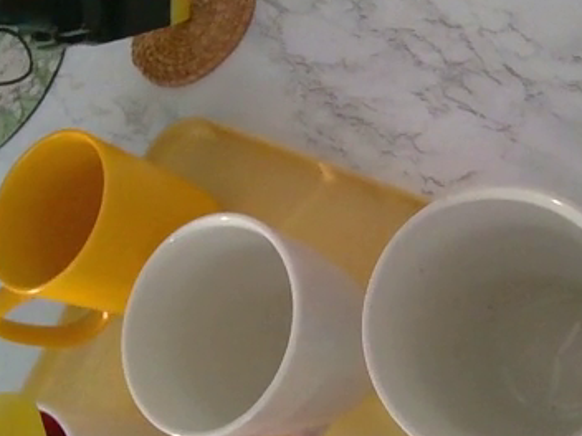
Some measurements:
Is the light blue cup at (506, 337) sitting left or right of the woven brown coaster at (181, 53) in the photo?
Right.
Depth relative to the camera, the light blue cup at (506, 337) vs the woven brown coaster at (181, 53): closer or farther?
Closer.
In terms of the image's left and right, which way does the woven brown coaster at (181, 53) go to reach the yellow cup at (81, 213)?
Left.
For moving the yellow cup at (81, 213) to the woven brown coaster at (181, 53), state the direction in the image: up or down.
Up.
